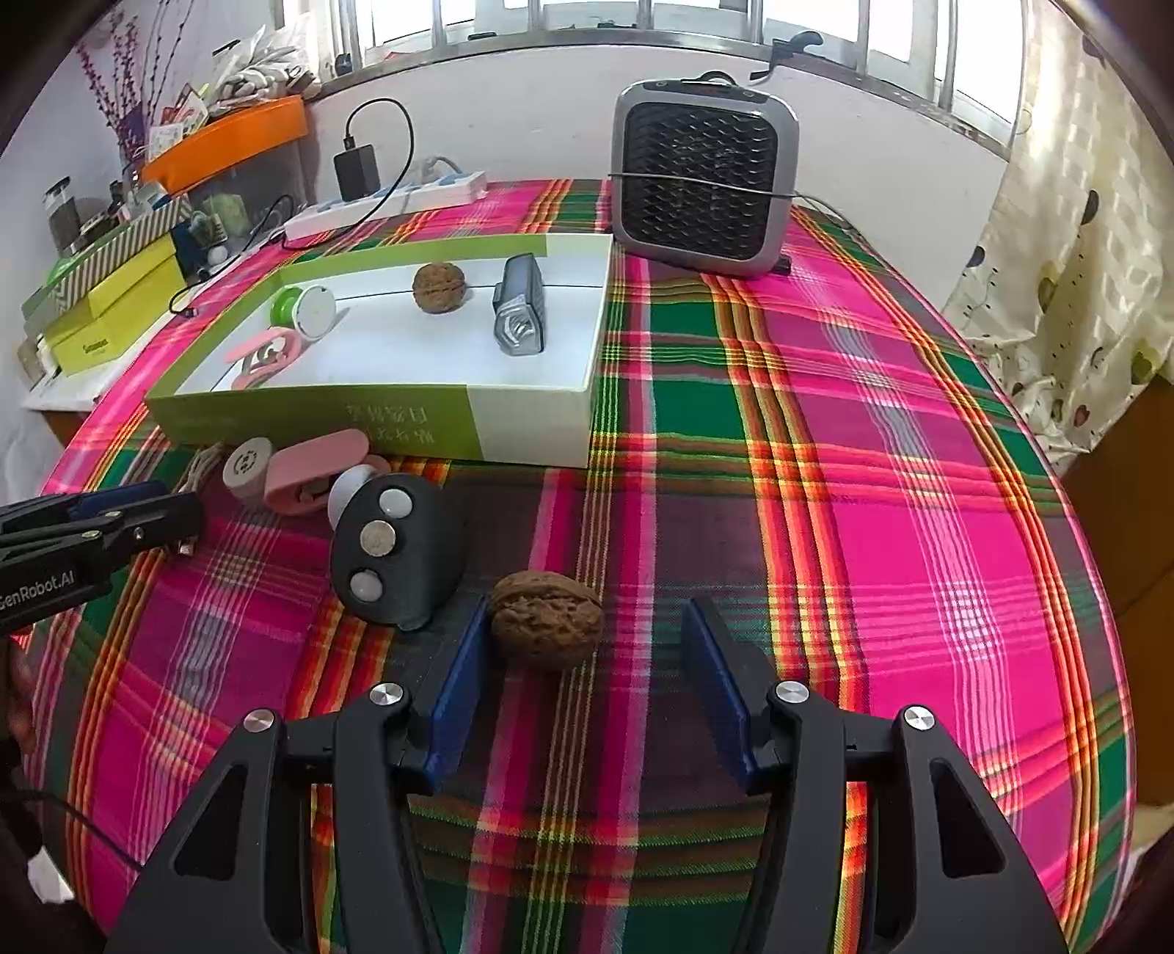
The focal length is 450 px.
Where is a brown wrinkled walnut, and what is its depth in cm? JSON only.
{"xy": [547, 621], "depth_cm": 10.5}
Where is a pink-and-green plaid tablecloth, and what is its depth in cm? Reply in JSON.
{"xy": [844, 470], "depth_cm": 15.9}
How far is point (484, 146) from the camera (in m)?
0.47
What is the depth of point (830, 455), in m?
0.16
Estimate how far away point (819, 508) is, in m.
0.15
